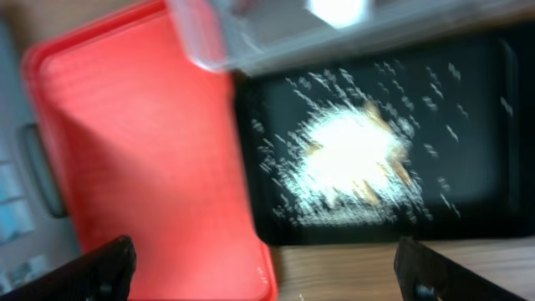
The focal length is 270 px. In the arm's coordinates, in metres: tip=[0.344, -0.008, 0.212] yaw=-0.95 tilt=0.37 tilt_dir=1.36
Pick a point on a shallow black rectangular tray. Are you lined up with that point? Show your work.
Shallow black rectangular tray: at (483, 164)
Going straight down, the gripper lands at: (314, 152)
Error right in the picture ~ 0.161 m
Error up in the picture ~ -0.003 m
Picture right, in the arm's axes = (cos(yaw), sin(yaw)) = (cos(-0.95), sin(-0.95)) = (0.582, -0.813)
Picture up, in the arm's axes = (-sin(yaw), cos(yaw)) = (0.813, 0.582)
Move = error right * picture right + error up * picture up = 0.161 * (0.582, -0.813) + (-0.003) * (0.813, 0.582) = (0.091, -0.133) m
Target = tip + move = (0.344, -0.008) + (0.091, -0.133) = (0.435, -0.141) m
Length of the move = sqrt(0.091**2 + (-0.133)**2) = 0.161 m
Lined up (within 0.02 m)? 0.161 >= 0.02, so no
